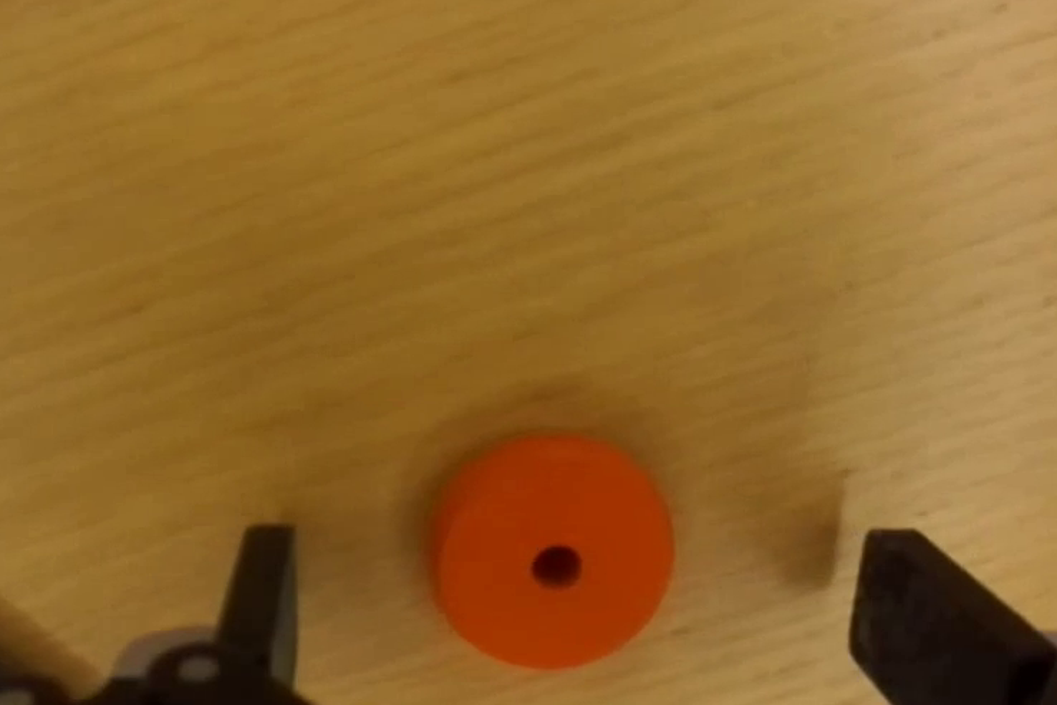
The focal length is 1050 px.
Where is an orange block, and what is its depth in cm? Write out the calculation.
Position in the image: (554, 621)
Edge pixels: (427, 551), (675, 551)
Size in pixels = 675 - 427 = 248 px
Actual size: about 3.7 cm
Depth = focal length * actual size / size in pixels = 1050 * 3.7 / 248 = 15.7 cm
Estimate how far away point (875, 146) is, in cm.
14.8
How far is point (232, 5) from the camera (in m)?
0.139
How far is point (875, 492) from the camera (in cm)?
16.6
